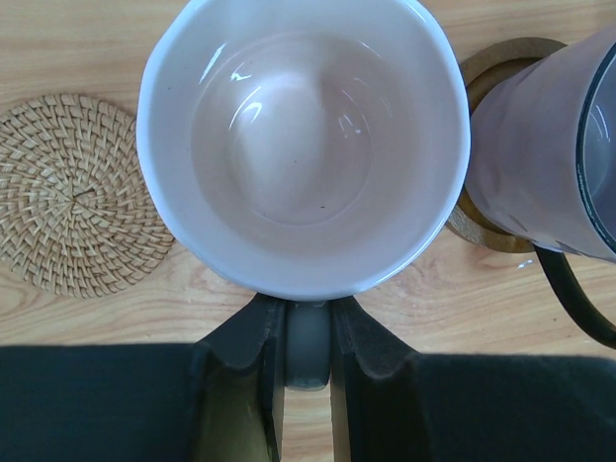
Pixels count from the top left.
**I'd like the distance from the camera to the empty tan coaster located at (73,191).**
18.9 centimeters

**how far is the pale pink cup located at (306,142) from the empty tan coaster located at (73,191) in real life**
12.1 centimeters

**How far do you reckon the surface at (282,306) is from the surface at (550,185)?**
9.7 centimeters

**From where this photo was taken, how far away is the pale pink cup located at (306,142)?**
15.2 centimeters

